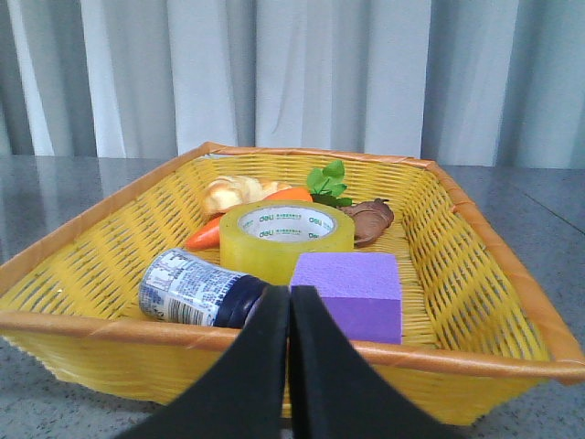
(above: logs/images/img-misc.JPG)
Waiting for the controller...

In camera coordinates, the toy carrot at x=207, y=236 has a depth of 42.0 centimetres.
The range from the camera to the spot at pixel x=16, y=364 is 27.9 centimetres.
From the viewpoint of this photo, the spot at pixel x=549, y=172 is 69.8 centimetres away.
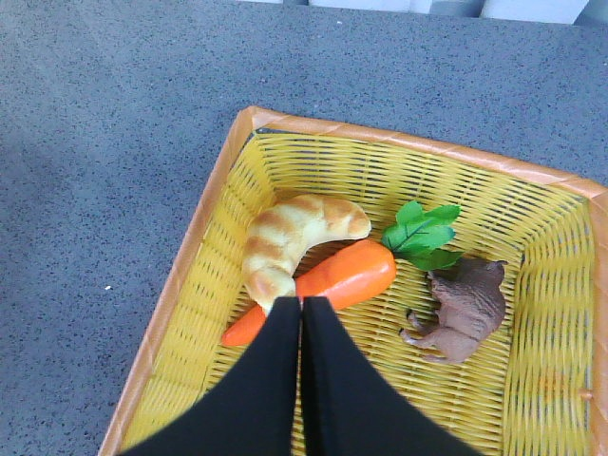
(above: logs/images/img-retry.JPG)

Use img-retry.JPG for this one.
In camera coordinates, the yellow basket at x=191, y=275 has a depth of 30.9 centimetres.
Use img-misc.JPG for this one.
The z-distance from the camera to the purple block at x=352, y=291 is 23.3 centimetres.
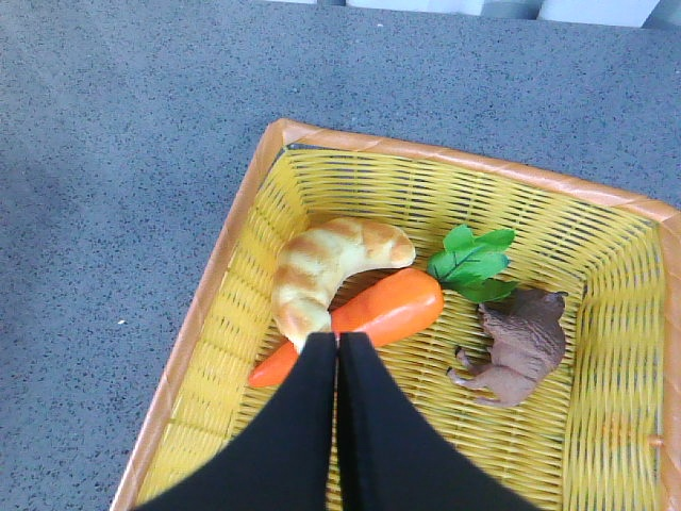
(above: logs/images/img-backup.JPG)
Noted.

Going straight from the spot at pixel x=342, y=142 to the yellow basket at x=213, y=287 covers 12.8 centimetres.
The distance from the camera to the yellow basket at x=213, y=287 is 31.0 centimetres.
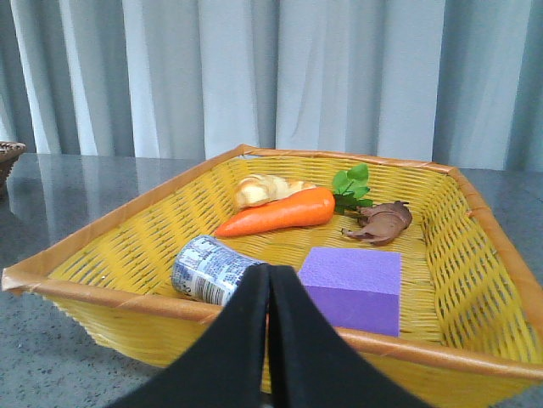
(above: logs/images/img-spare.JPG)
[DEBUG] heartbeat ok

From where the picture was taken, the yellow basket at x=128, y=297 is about 20.8 centimetres away.
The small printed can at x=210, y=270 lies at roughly 28.7 centimetres from the camera.
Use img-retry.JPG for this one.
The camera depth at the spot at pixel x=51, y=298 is 37.0 centimetres.
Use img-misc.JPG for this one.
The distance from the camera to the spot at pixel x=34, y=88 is 72.9 centimetres.
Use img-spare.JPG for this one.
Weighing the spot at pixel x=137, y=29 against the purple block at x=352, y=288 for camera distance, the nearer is the purple block at x=352, y=288.
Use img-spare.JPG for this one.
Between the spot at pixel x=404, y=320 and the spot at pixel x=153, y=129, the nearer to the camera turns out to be the spot at pixel x=404, y=320.
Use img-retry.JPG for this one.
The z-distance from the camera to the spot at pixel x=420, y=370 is 34.0 centimetres.
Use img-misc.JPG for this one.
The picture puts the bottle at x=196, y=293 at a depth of 27.2 centimetres.
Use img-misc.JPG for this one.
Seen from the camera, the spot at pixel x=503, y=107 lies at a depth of 70.4 centimetres.
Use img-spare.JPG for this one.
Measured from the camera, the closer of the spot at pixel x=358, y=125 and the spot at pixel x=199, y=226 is the spot at pixel x=199, y=226.
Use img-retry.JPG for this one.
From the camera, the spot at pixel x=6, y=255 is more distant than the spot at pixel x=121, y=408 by 10.8 centimetres.
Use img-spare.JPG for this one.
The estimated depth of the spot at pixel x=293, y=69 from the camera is 68.2 centimetres.
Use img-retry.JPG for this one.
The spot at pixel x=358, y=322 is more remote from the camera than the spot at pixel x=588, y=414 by 7.5 centimetres.
